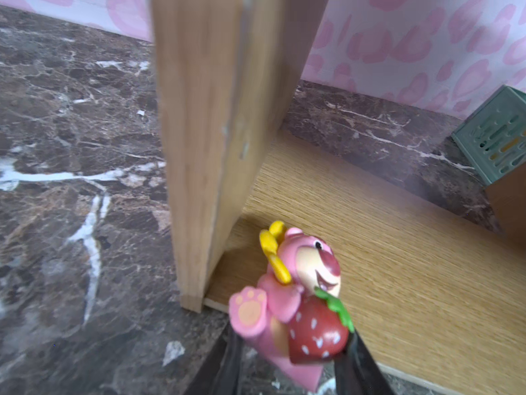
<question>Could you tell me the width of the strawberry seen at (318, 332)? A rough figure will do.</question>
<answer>22 mm</answer>
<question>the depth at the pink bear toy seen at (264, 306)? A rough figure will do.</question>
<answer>83 mm</answer>
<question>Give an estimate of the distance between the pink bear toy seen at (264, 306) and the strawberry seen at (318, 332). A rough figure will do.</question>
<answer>21 mm</answer>
